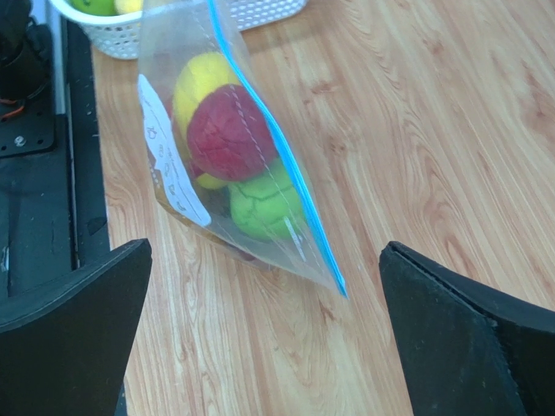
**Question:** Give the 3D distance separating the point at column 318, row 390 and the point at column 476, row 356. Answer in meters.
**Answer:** 0.32 m

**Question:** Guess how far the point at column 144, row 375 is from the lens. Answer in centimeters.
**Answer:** 36 cm

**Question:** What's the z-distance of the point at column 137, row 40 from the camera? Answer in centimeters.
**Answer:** 47 cm

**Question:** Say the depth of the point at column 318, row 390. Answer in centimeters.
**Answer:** 37 cm

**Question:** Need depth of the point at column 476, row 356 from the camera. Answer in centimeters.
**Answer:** 8 cm

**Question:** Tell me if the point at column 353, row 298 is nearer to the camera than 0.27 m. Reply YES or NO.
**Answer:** NO

